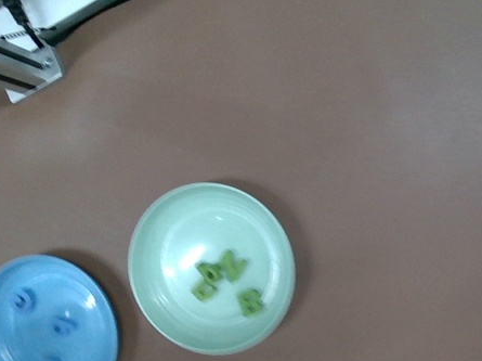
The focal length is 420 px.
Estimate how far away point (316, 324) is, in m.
0.498
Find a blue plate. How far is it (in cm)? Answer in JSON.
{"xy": [47, 335], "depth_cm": 54.7}
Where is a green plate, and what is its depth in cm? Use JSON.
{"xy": [202, 221], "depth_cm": 50.2}
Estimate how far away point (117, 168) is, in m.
0.519
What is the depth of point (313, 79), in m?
0.471
